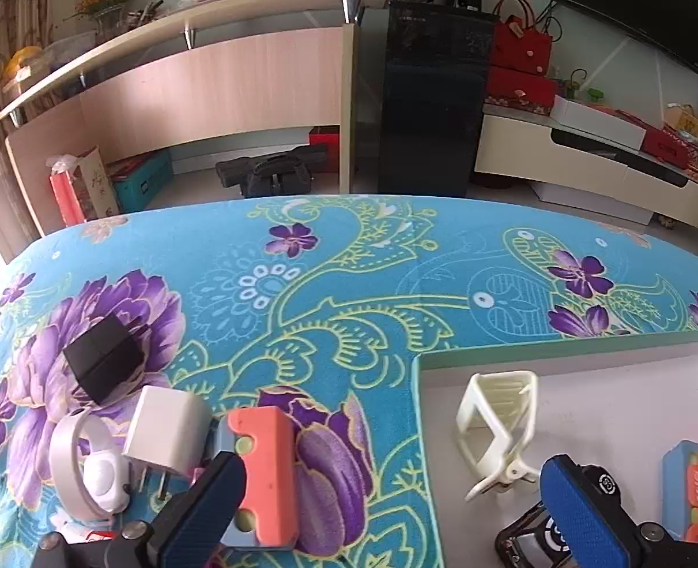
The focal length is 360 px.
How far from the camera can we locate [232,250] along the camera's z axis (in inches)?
11.11

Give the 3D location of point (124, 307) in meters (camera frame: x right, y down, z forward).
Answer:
(-0.184, 0.010, 0.248)

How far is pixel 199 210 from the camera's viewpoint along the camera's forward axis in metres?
0.345

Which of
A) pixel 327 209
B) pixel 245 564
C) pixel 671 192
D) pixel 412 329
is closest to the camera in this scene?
pixel 245 564

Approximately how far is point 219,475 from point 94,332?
0.180m

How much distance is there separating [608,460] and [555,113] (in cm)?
137.7

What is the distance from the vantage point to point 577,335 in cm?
21.0

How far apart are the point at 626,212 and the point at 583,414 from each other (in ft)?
5.129

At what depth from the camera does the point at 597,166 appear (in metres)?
1.063

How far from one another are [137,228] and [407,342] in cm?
31.3

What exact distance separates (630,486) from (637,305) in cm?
17.2

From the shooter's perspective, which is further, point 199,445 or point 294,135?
point 294,135

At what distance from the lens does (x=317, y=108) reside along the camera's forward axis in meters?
1.208

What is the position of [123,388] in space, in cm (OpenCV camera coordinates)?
(-15.4, 6.1, 19.5)

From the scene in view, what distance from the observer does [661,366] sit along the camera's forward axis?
0.597 ft

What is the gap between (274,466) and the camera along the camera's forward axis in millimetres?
139

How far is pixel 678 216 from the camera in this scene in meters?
1.121

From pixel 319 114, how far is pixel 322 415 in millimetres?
1272

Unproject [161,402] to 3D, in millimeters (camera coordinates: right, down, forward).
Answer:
(-99, 56, 158)

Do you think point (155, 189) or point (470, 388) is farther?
point (155, 189)

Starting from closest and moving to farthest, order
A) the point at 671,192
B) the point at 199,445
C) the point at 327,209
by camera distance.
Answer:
the point at 199,445, the point at 327,209, the point at 671,192

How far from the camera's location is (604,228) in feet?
1.013
